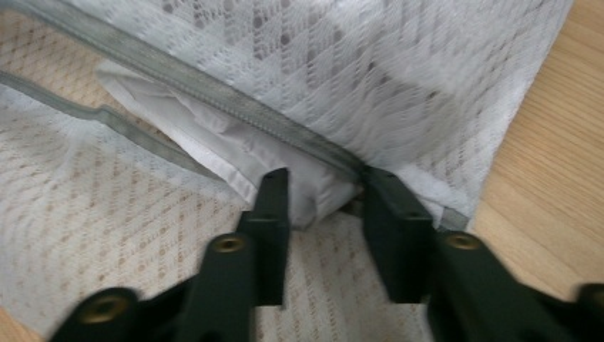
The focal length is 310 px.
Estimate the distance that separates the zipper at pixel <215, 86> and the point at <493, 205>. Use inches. About 4.4 in.
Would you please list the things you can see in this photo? I can see a white mesh bag with grey zipper edging, some white fabric, a black two-fingered gripper and a light wooden surface.
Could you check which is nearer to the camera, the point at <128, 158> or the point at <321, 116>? It's the point at <321, 116>.
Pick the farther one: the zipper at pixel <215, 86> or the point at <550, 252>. My answer is the point at <550, 252>.
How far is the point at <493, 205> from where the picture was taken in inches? Depth: 4.7 in.
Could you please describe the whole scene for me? A white mesh bag with grey zipper edging lies open on a light wooden surface, and some white fabric can be seen inside it. Two black gripper fingers reach in from the bottom of the picture, with their tips near the opening.
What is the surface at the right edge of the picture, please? It is a light brown surface with a wood grain.
